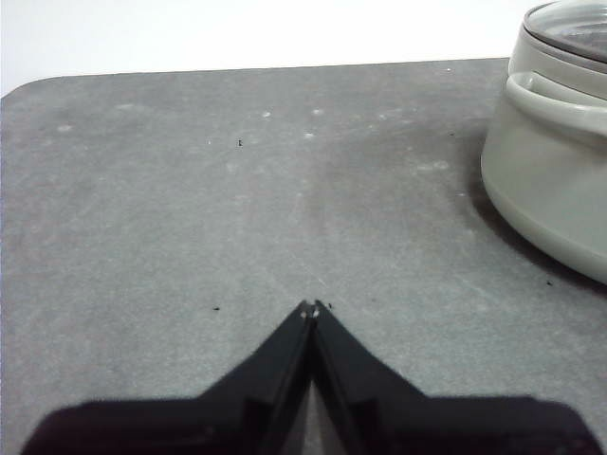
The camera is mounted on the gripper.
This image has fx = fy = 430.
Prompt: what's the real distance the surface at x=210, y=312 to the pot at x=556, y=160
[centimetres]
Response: roughly 22.7 cm

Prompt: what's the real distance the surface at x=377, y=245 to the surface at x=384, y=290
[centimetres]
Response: roughly 4.8 cm

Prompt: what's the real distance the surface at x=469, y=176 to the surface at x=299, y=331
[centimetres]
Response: roughly 34.0 cm

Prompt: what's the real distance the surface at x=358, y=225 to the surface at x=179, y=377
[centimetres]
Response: roughly 17.7 cm

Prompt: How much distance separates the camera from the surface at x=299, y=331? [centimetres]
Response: roughly 10.7 cm

